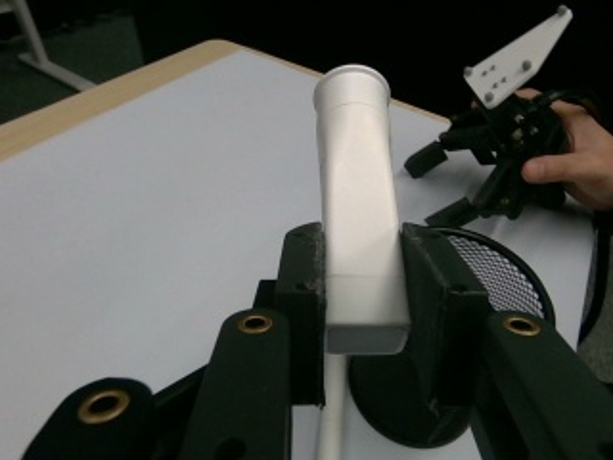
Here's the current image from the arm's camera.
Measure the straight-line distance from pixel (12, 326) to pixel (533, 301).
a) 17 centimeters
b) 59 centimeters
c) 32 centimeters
c) 32 centimeters

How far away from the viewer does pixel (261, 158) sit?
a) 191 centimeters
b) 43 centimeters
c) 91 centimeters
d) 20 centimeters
b) 43 centimeters

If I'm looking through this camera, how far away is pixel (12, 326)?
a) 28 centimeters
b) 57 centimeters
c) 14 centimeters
a) 28 centimeters

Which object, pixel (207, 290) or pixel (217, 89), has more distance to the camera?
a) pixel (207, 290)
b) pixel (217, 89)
b) pixel (217, 89)

